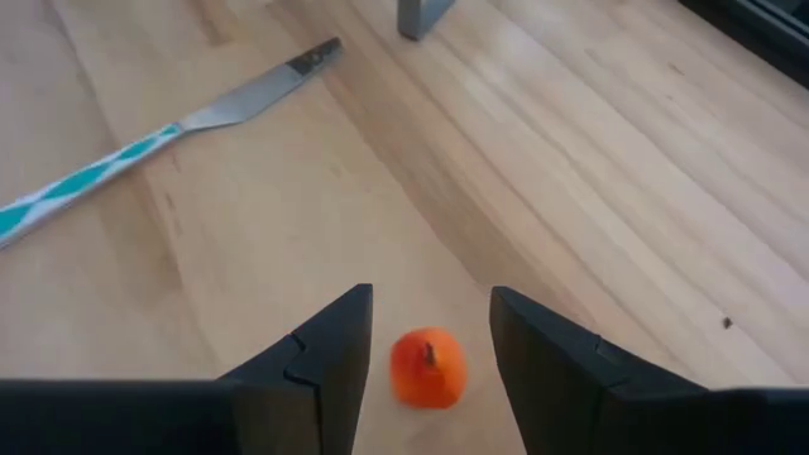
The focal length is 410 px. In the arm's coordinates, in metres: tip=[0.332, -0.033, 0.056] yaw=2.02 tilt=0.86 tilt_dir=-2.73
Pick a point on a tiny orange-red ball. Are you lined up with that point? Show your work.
Tiny orange-red ball: at (427, 370)
Spot straight below the gripper: (425, 341)
Gap right in the image ~ 0.001 m
Gap up in the image ~ -0.010 m
Image right, in the arm's axes = (cos(yaw), sin(yaw)) = (cos(2.02), sin(2.02)) = (-0.434, 0.901)
Image up, in the arm's axes = (-sin(yaw), cos(yaw)) = (-0.901, -0.434)
Move = gap right * image right + gap up * image up = 0.001 * (-0.434, 0.901) + (-0.010) * (-0.901, -0.434) = (0.009, 0.005) m
Goal = tip + move = (0.332, -0.033) + (0.009, 0.005) = (0.341, -0.028) m
Length of the move = sqrt(0.009**2 + 0.005**2) = 0.010 m
Lined up (within 0.02 m)? 0.010 < 0.02, so yes
